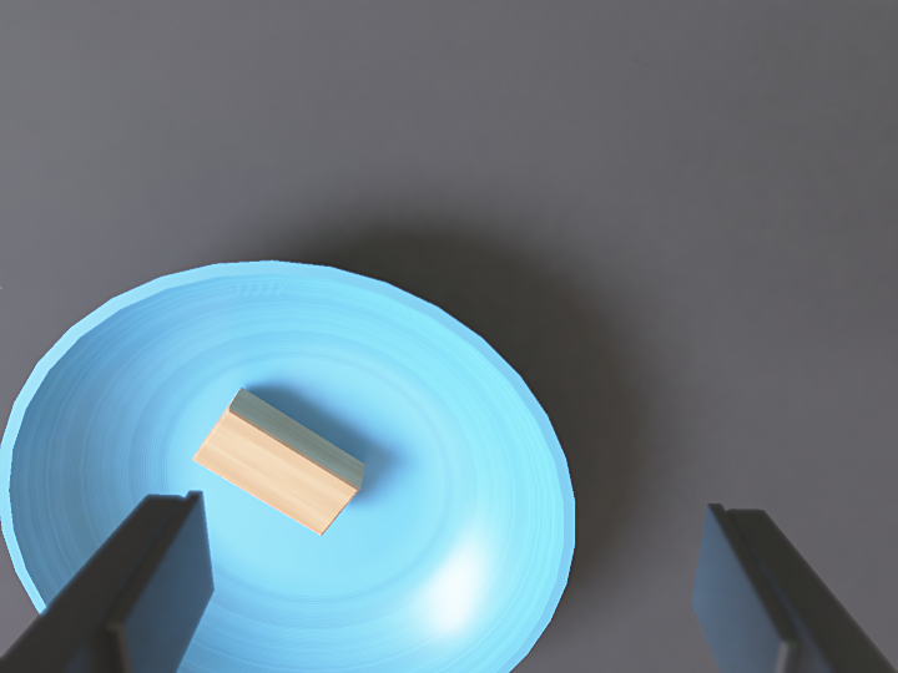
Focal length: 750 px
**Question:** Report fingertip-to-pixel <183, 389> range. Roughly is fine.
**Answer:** 5 inches.

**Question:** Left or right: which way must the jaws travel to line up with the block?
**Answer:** Left.

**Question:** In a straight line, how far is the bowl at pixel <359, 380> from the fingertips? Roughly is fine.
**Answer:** 4 inches.

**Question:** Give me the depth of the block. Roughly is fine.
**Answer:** 8 inches.

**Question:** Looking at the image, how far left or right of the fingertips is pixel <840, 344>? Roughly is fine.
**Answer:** Right: 4 inches.

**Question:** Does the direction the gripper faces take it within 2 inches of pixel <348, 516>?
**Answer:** No.

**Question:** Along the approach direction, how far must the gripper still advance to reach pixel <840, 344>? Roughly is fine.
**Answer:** 4 inches.

